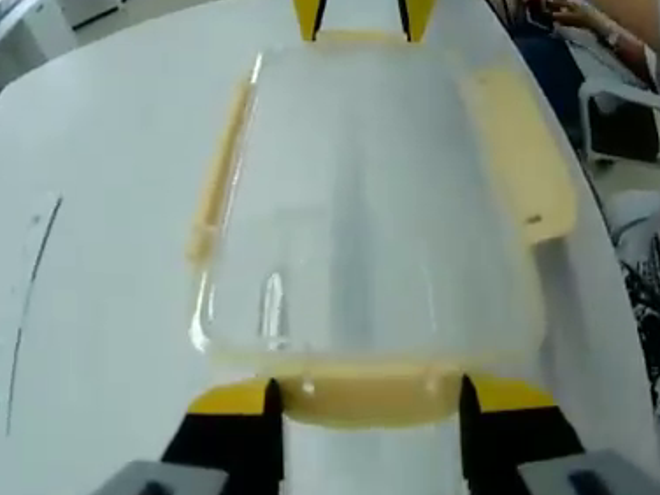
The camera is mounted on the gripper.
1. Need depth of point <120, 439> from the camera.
Around 23.0 cm
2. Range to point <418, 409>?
Around 10.9 cm
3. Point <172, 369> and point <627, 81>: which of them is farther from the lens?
Point <627, 81>
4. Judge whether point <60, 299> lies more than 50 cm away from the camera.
No
